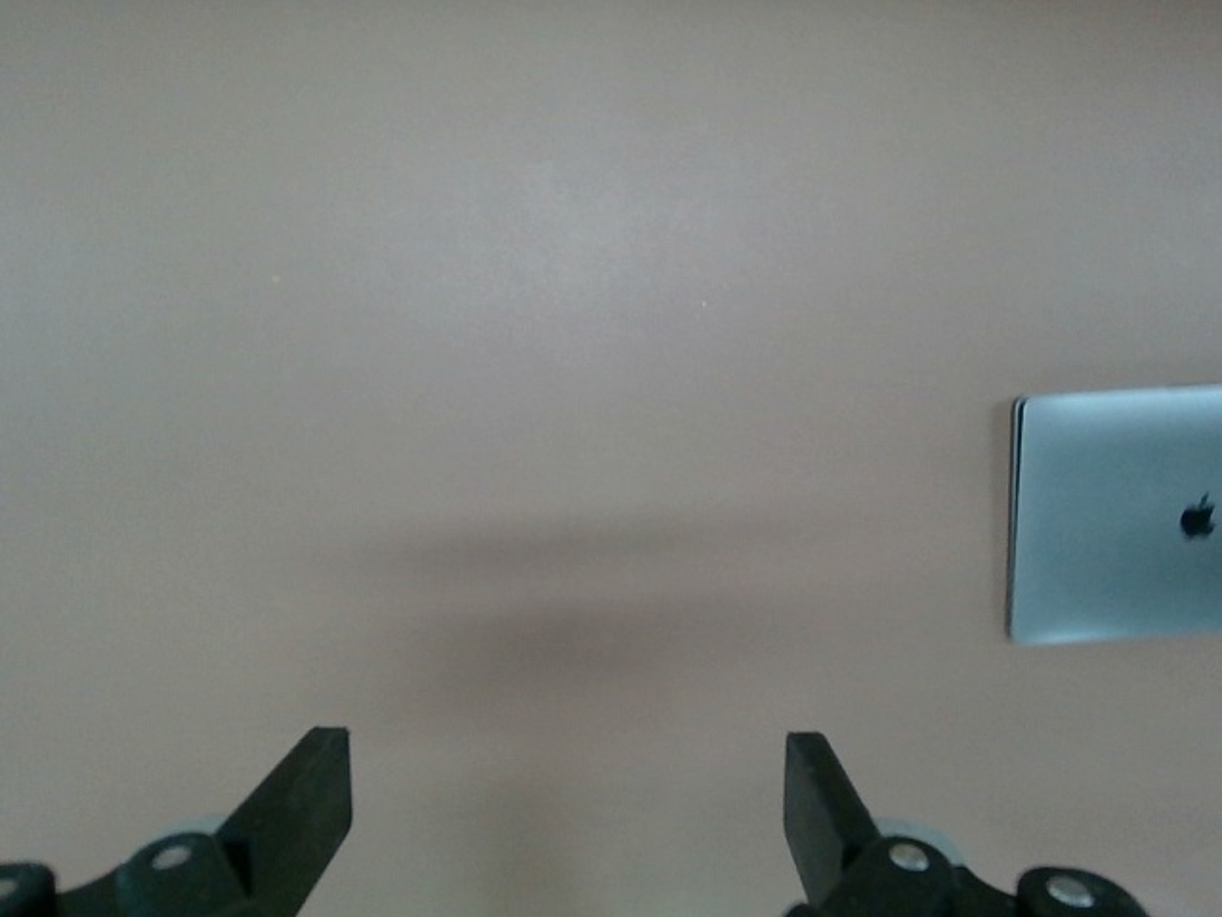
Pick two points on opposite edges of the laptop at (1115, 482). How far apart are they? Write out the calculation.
True span ~ 20.8 cm
Edge pixels: (1115, 392), (1115, 637)
Apparent span = 637 - 392 = 245 px
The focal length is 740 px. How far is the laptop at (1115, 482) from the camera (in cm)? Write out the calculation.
Depth = focal length * true span / apparent span = 740 * 20.8 / 245 = 62.8 cm
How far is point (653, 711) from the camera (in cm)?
62.4
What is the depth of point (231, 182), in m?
0.549
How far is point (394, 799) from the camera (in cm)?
62.6
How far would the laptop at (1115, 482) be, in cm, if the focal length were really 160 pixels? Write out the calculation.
Depth = focal length * true span / apparent span = 160 * 20.8 / 245 = 13.6 cm
